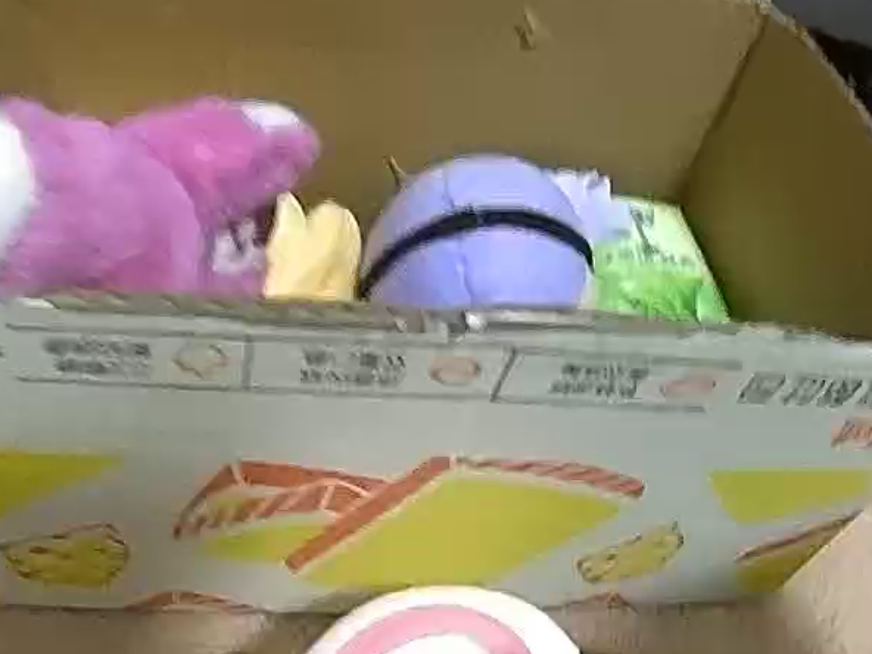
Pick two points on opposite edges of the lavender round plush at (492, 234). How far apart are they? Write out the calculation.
True size ≈ 6.0 cm
Edges: (370, 234), (586, 234)
Size in the image = 586 - 370 = 216 px
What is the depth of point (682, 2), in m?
0.234
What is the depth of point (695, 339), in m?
0.135
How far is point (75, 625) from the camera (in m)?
0.208
